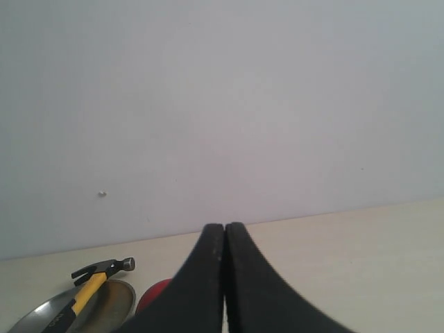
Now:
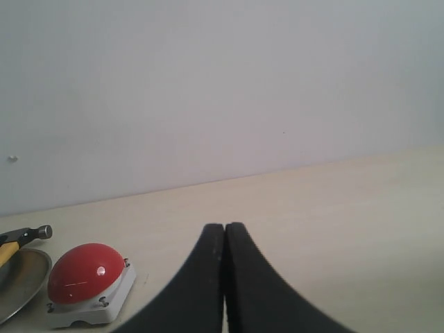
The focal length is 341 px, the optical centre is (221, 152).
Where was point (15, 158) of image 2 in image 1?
[104, 193]
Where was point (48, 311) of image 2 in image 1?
out of view
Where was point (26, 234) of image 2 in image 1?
[112, 265]
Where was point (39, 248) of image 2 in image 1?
[124, 279]
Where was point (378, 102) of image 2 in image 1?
out of view
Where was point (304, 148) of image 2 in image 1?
[386, 186]
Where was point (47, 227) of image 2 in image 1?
[131, 259]
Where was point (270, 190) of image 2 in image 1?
[350, 230]
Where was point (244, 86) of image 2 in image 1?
[318, 123]
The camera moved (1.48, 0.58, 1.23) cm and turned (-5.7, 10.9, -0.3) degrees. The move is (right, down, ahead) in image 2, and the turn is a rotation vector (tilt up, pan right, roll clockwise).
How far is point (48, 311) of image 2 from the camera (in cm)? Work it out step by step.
In image 1: out of view, so can't triangulate
Depth: about 40.9 cm
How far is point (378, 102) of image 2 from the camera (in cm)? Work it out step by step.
In image 1: out of view, so can't triangulate
Depth: about 64.1 cm
